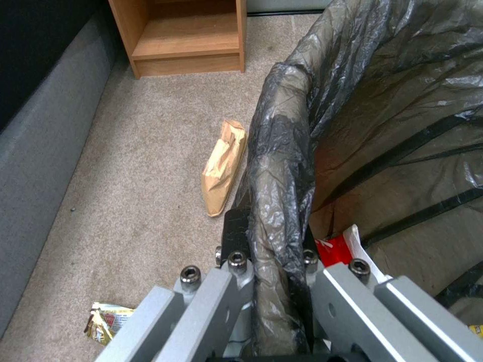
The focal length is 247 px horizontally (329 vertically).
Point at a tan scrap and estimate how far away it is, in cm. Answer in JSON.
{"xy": [225, 166], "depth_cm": 54.9}
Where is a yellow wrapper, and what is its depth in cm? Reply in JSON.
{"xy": [108, 321], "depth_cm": 44.9}
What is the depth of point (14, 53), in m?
0.48
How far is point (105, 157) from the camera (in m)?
0.67
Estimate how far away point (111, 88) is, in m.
0.82
